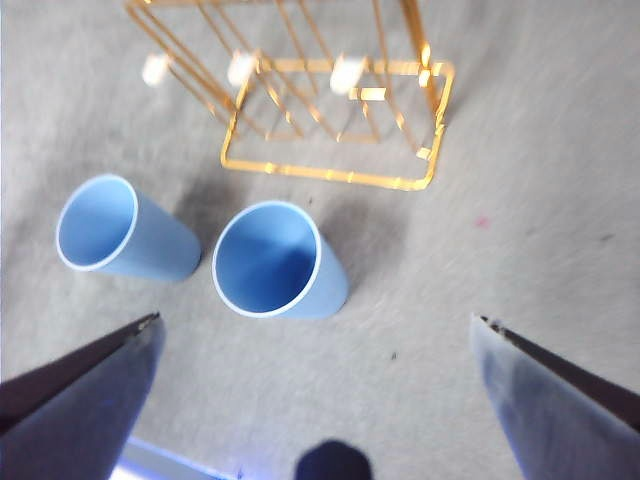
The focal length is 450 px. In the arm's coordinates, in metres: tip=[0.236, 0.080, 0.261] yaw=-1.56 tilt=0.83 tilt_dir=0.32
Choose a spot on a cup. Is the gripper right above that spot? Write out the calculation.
Cup: pixel (274, 265)
Where the gripper would land: (424, 393)
Offset right in the picture ≈ -0.115 m
Offset up in the picture ≈ 0.103 m
Picture right, in the arm's axes = (cos(yaw), sin(yaw)) = (cos(-1.56), sin(-1.56)) = (0.011, -1.000)
Picture up, in the arm's axes = (-sin(yaw), cos(yaw)) = (1.000, 0.011)
Move = offset right × picture right + offset up × picture up = -0.115 × (0.011, -1.000) + 0.103 × (1.000, 0.011) = (0.102, 0.116) m
Goal = tip + move = (0.236, 0.080) + (0.102, 0.116) = (0.338, 0.196) m
Distance to move = √(0.102² + 0.116²) = 0.154 m
Lined up (within 0.02 m)? 0.154 ≥ 0.02, so no
